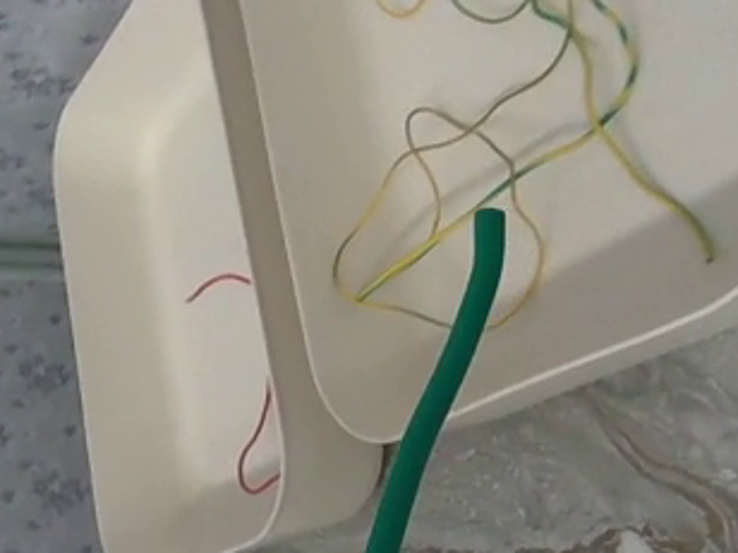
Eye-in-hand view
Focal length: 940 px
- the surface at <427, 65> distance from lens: 0.496 meters
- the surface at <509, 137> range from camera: 0.449 meters
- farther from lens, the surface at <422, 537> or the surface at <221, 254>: the surface at <221, 254>
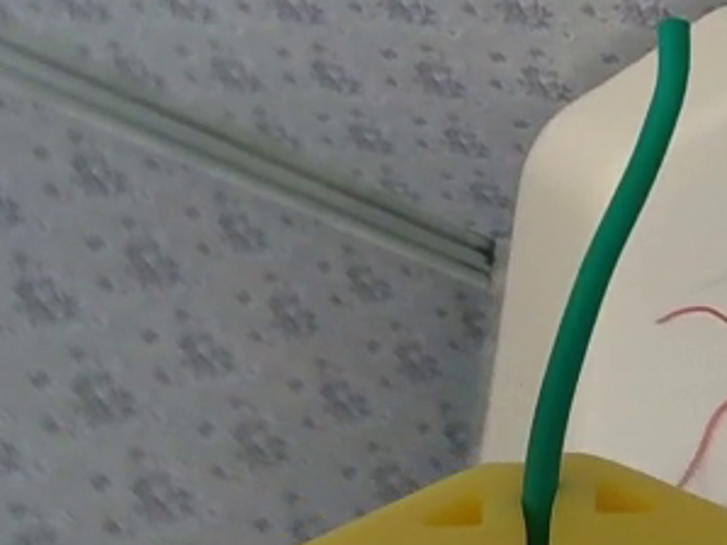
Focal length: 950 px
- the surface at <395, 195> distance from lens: 0.929 meters
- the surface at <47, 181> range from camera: 0.811 meters
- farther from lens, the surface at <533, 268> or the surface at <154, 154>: the surface at <154, 154>
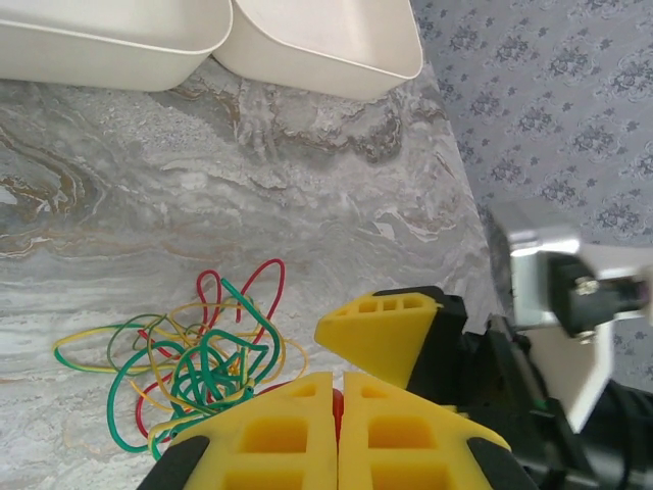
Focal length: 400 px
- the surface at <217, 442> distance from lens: 0.063 meters
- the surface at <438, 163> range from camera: 0.587 meters
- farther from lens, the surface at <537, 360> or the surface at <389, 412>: the surface at <537, 360>
